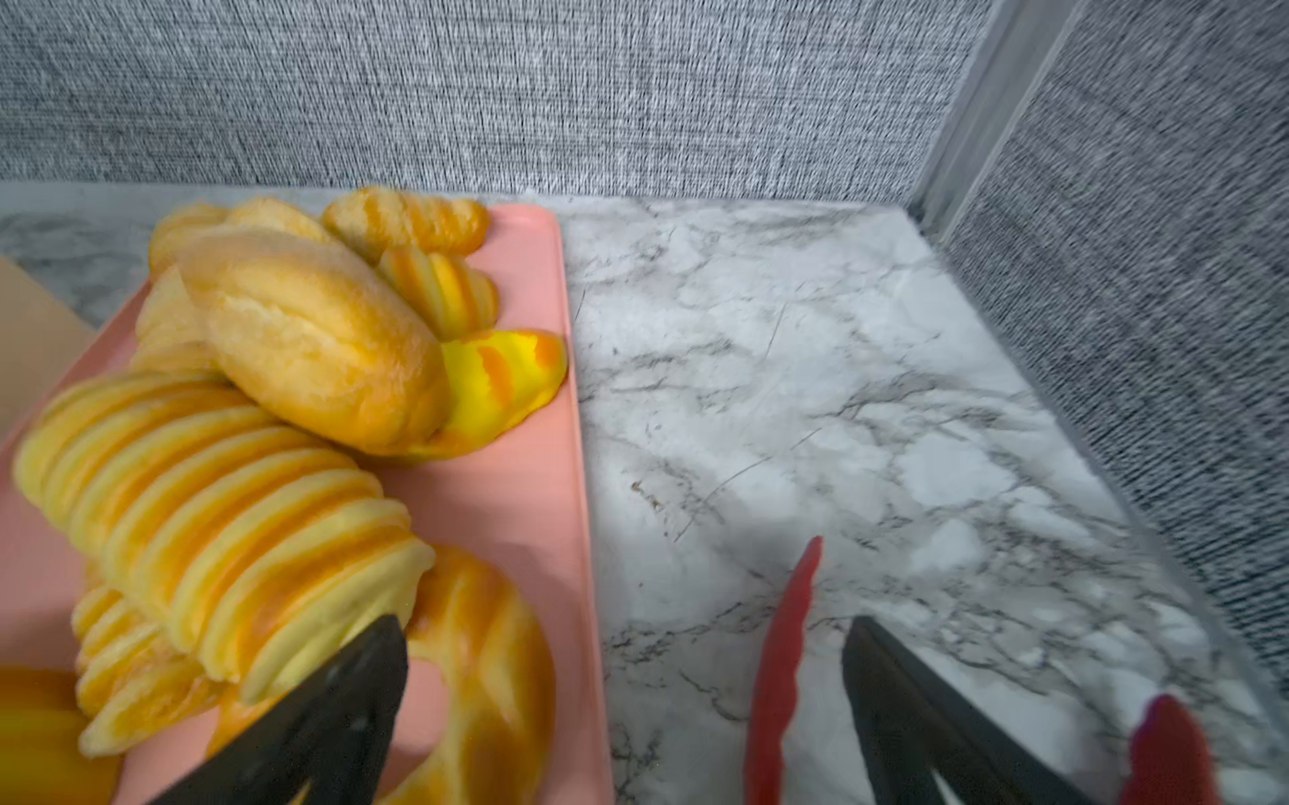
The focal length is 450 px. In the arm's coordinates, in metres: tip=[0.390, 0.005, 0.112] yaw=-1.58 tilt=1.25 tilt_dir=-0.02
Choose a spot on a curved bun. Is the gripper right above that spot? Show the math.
Curved bun: at (489, 663)
Going straight down, the gripper lands at: (616, 734)
Error right in the picture ~ -0.042 m
Error up in the picture ~ 0.014 m
Picture right, in the arm's axes = (cos(yaw), sin(yaw)) = (cos(-1.58), sin(-1.58)) = (-0.009, -1.000)
Picture up, in the arm's axes = (-sin(yaw), cos(yaw)) = (1.000, -0.009)
Move = error right * picture right + error up * picture up = -0.042 * (-0.009, -1.000) + 0.014 * (1.000, -0.009) = (0.014, 0.042) m
Target = tip + move = (0.390, 0.005) + (0.014, 0.042) = (0.404, 0.047) m
Length of the move = sqrt(0.014**2 + 0.042**2) = 0.044 m
Lined up (within 0.02 m)? 0.044 >= 0.02, so no
